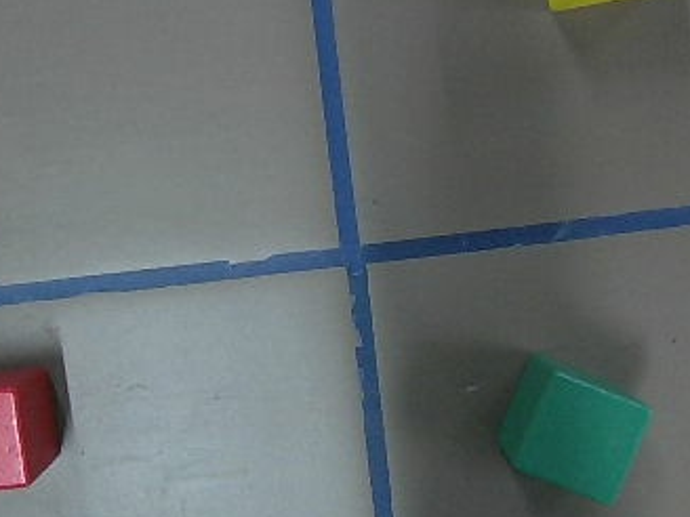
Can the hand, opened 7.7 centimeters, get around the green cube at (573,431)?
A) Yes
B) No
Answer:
A
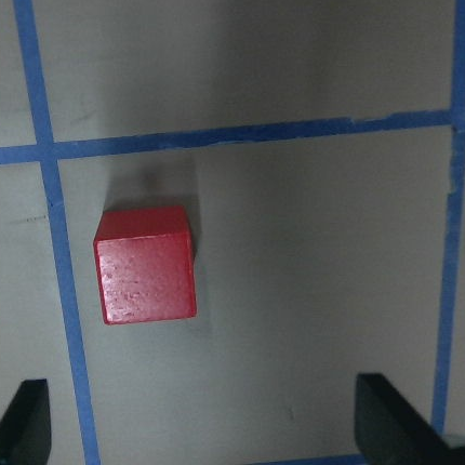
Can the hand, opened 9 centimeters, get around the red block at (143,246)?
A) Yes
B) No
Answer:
A
